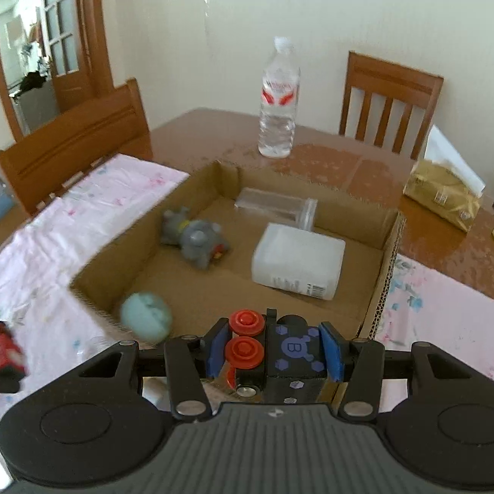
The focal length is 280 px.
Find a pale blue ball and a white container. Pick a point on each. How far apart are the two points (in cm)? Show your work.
Pale blue ball: pixel (144, 312), depth ~ 24.6 cm
White container: pixel (292, 259), depth ~ 27.0 cm
Gap in the image plane ~ 14.9 cm
Depth gap = 27.0 - 24.6 = 2.4 cm
Distance = sqrt(gap in the image plane**2 + depth gap**2) = sqrt(14.9**2 + 2.4**2) = 15.1 cm
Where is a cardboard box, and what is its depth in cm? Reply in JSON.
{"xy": [133, 263], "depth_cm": 28.6}
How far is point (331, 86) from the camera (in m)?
1.059
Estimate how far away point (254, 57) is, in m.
1.098
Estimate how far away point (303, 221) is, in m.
0.300
